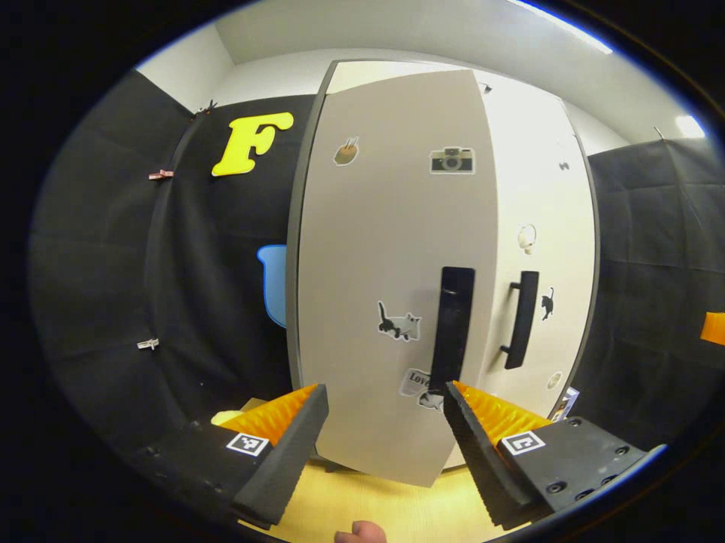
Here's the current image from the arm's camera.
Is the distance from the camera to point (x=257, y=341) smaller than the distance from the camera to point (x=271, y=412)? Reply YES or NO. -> NO
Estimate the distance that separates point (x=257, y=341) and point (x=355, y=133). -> 74.5cm
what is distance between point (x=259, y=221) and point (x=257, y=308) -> 32.1cm
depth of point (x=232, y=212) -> 71.4cm
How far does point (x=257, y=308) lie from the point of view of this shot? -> 73.3cm
